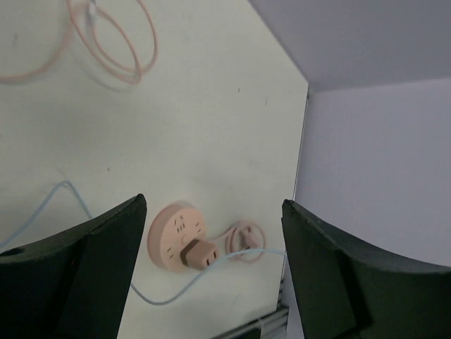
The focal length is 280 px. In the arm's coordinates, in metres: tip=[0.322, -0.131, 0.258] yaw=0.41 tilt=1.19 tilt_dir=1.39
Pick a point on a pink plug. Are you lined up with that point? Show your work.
Pink plug: at (194, 253)
Where the gripper would land if lowered vertically: (35, 186)
Error right in the picture ≈ 0.193 m
Error up in the picture ≈ -0.107 m
Picture right, in the arm's axes = (cos(yaw), sin(yaw)) = (cos(0.41), sin(0.41)) = (0.917, 0.399)
Picture up, in the arm's axes = (-sin(yaw), cos(yaw)) = (-0.399, 0.917)
Move = error right * picture right + error up * picture up = 0.193 * (0.917, 0.399) + (-0.107) * (-0.399, 0.917) = (0.220, -0.021) m
Target = tip + move = (0.322, -0.131) + (0.220, -0.021) = (0.542, -0.152) m
Distance to move = sqrt(0.220^2 + (-0.021)^2) = 0.221 m
Lined up (within 0.02 m)? 0.221 >= 0.02, so no
